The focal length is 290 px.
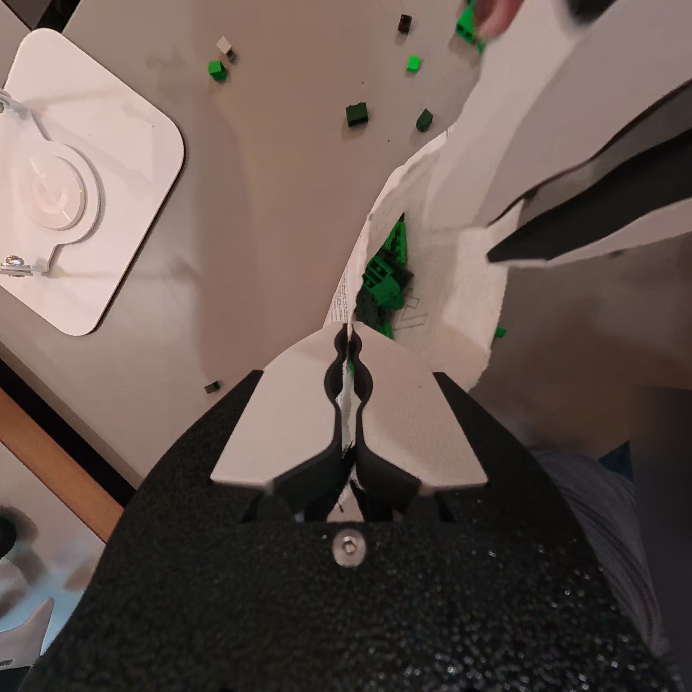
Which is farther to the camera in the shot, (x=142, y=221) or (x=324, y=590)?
(x=142, y=221)

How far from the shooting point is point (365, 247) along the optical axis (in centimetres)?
13.5

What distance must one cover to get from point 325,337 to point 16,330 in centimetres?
38.0

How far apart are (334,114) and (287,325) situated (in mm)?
176

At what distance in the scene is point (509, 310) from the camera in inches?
9.51

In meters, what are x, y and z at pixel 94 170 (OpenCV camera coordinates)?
(-0.223, -0.156, 0.258)

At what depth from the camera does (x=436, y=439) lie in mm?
73

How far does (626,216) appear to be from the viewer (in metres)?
0.074

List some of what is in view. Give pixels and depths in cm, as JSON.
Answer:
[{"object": "white paper bag", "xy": [468, 292], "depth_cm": 13.4}, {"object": "white base plate", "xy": [74, 179], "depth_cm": 25.4}]

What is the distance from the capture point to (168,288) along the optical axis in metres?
0.273

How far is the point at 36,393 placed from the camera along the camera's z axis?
0.312 m

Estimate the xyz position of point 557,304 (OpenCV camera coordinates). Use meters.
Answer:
(0.172, -0.034, 0.236)

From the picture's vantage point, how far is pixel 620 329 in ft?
0.766

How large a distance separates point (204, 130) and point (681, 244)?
0.387 m

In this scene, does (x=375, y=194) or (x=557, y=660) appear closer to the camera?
(x=557, y=660)

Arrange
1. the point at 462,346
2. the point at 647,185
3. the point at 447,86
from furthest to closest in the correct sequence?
the point at 447,86, the point at 462,346, the point at 647,185

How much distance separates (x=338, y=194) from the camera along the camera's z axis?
0.793ft

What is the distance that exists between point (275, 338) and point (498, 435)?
0.224 metres
